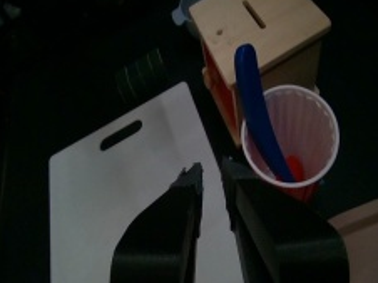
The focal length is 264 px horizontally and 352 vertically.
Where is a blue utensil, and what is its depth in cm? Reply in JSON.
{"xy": [253, 88], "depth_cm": 25.9}
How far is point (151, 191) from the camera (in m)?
0.404
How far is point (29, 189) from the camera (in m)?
0.459
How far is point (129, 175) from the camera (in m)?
0.428
